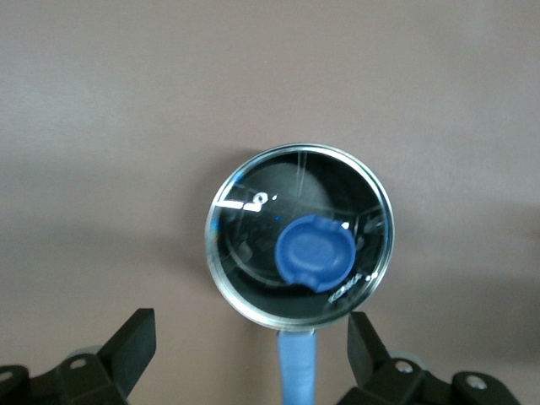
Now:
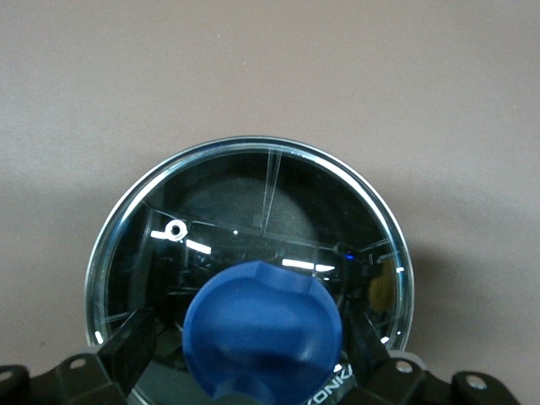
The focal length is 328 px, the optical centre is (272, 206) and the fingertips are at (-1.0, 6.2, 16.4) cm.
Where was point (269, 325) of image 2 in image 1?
[317, 248]
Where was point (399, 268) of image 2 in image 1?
[386, 222]
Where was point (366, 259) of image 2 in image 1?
[365, 219]
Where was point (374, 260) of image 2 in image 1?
[370, 219]
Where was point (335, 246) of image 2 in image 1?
[346, 210]
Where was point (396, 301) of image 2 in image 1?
[383, 242]
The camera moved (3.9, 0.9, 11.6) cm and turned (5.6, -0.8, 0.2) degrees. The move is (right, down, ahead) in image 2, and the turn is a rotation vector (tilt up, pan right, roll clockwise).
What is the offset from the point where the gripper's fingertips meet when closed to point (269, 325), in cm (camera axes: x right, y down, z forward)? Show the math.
Same point in image 1: (317, 248)
Lens distortion: small
With the camera's turn undone = (317, 248) rotated by (-5.6, 0.8, -0.2) degrees = (323, 281)
Parallax in x = 323 − 269 = 54 px
Pixels from centre = 323 − 272 = 51 px
Depth = (focal length × move right − pixels from centre × move ahead) / parallax = (328 × 3.9 − 51 × 11.6) / 54 = (1279.2 − 591.6) / 54 = 687.6 / 54 = 12.7 cm
Right of the camera = (x − centre x) × depth / focal length = (269 − 272) × 12.7 / 328 = -0.1 cm
Down from the camera = (y − centre y) × depth / focal length = (325 − 206) × 12.7 / 328 = 4.6 cm
From the fingertips = (right, down, depth) − fingertips = (-0.1, 4.6, 12.7) − (-1.0, 6.2, 16.4) = (0.9, -1.6, -3.7) cm
Between the fingers? no
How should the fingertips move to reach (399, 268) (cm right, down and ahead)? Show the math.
Same point in image 1: (386, 222)
Lens distortion: small
With the camera's turn undone = (386, 222) rotated by (-5.6, 0.8, -0.2) degrees = (392, 254)
Parallax in y = 254 − 268 = -14 px
Pixels from centre = 254 − 206 = 48 px
Depth = (focal length × move down − pixels from centre × move ahead) / parallax = (328 × 0.9 − 48 × 11.6) / (-14) = (295.2 − 556.8) / (-14) = -261.6 / (-14) = 18.7 cm
Right of the camera = (x − centre x) × depth / focal length = (399 − 272) × 18.7 / 328 = 7.2 cm
Down from the camera = (y − centre y) × depth / focal length = (268 − 206) × 18.7 / 328 = 3.5 cm
From the fingertips = (right, down, depth) − fingertips = (7.2, 3.5, 18.7) − (-1.0, 6.2, 16.4) = (8.2, -2.7, 2.3) cm
Between the fingers? no
